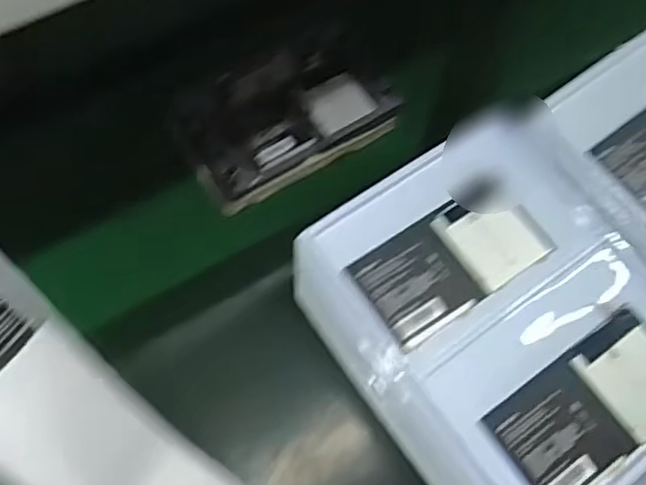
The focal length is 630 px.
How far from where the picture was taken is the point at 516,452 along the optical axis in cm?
50.0

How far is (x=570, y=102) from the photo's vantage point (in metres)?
0.618

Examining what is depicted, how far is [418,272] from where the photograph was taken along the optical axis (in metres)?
0.551

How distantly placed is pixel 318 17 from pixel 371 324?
1.619ft

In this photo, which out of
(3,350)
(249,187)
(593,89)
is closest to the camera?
(3,350)

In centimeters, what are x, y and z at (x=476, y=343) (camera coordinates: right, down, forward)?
(12.9, 8.5, 53.3)

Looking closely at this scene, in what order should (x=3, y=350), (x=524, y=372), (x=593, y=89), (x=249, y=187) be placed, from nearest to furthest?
(x=3, y=350) → (x=524, y=372) → (x=593, y=89) → (x=249, y=187)

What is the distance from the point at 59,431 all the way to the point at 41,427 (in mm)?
12

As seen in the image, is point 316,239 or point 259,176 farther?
point 259,176

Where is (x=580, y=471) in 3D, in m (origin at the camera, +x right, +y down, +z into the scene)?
(0.200, 0.178, 0.490)

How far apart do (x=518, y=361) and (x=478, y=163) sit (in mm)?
192

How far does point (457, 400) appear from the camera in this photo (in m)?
0.508

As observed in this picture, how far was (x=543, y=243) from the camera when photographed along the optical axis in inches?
22.52

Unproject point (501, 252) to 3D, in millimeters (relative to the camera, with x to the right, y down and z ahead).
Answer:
(161, 9, 567)

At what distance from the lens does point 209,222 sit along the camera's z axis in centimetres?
74.3

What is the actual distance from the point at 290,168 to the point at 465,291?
289 mm

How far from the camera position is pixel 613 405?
51.5cm

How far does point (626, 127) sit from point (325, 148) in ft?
1.070

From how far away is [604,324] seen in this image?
0.537m

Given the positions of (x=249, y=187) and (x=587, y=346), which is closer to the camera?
(x=587, y=346)

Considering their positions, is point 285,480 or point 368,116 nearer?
point 285,480

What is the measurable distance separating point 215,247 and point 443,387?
0.340 meters

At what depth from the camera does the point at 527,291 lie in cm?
55.0
